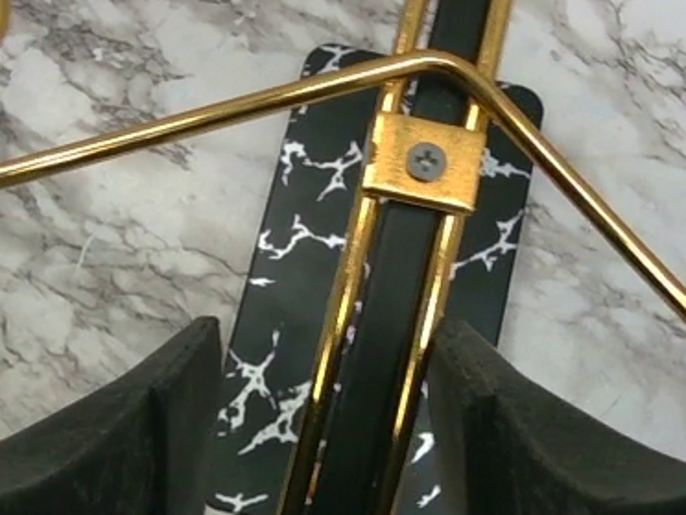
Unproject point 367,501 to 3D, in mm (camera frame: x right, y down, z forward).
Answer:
(4, 42, 127)

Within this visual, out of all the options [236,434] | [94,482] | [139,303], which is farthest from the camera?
[139,303]

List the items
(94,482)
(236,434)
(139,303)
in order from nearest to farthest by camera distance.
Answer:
1. (94,482)
2. (236,434)
3. (139,303)

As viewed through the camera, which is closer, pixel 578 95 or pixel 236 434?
pixel 236 434

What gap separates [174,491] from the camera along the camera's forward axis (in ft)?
0.348

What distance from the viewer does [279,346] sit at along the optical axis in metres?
0.391

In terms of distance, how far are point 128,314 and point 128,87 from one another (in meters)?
0.135

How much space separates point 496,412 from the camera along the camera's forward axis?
0.305 feet

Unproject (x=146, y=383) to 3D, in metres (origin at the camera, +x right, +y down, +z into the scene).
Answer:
(-0.029, 0.018, 0.107)

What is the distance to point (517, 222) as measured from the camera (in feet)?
1.307

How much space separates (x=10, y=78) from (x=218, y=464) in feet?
0.848

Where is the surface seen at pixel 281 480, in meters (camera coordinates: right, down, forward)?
(-0.032, 0.115, 0.379)

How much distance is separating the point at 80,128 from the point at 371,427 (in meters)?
0.357

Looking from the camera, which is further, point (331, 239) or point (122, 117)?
point (122, 117)

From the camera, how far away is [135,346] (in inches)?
16.08

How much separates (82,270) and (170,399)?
33.6cm

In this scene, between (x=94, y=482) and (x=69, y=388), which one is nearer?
(x=94, y=482)

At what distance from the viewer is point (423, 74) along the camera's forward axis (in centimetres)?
13.0

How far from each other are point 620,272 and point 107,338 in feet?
0.962

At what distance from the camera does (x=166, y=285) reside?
16.28 inches

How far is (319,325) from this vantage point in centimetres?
39.0

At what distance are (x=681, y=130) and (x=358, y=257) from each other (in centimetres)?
36.4

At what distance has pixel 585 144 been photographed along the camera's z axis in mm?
425
